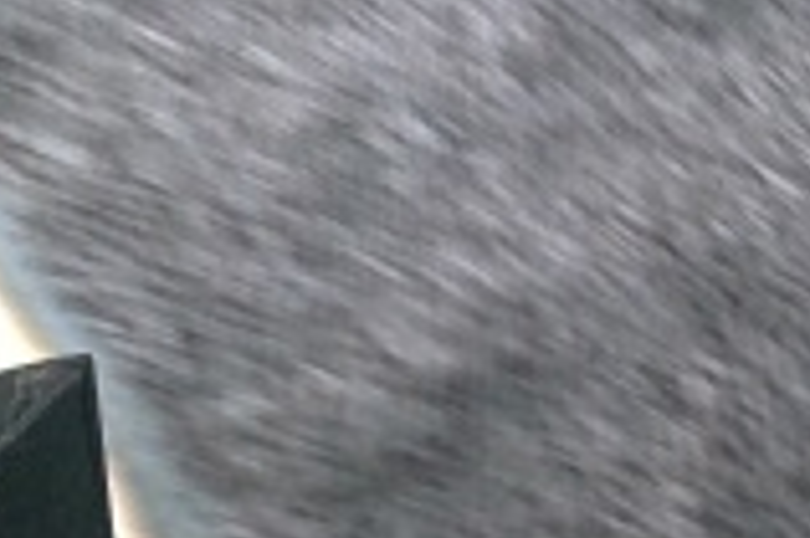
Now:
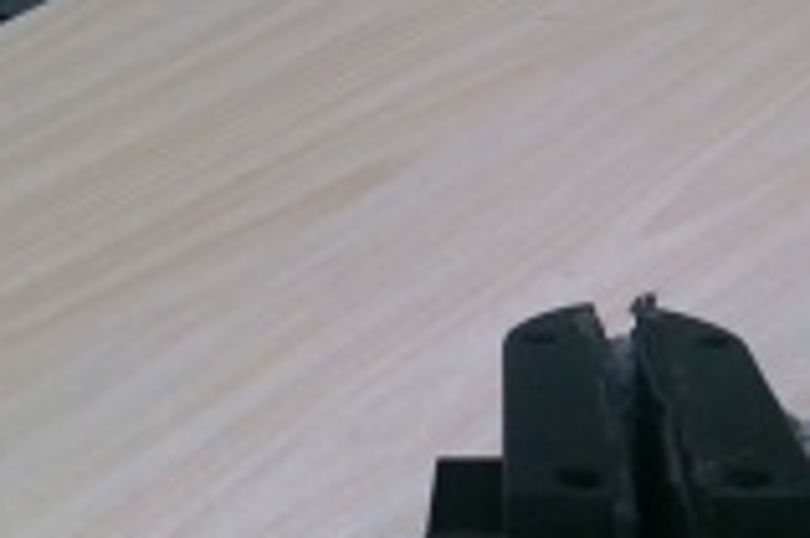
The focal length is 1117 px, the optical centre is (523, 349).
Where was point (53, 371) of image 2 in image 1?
out of view
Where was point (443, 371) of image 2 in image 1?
out of view
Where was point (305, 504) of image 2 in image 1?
out of view
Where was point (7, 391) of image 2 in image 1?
out of view
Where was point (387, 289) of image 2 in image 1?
out of view
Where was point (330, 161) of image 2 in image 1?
out of view
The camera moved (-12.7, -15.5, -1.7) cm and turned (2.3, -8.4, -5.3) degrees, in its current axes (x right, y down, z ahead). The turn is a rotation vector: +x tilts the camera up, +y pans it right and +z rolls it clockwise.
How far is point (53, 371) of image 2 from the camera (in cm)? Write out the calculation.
In image 1: out of view, so can't triangulate
Estimated depth ~ 25.6 cm
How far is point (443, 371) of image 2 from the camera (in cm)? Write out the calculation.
In image 1: out of view, so can't triangulate
Estimated depth ~ 25.1 cm
